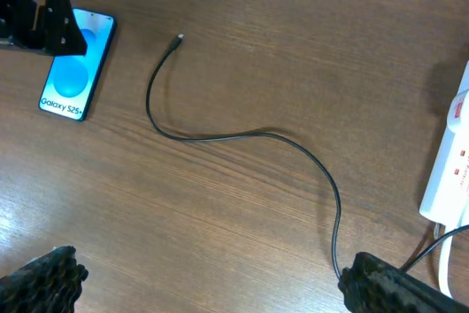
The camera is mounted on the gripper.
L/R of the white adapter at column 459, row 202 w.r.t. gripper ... right
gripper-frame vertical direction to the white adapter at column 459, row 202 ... down
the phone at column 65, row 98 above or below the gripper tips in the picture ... above
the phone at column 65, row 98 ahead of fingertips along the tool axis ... 33.4 cm
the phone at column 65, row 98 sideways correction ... left by 21.7 cm
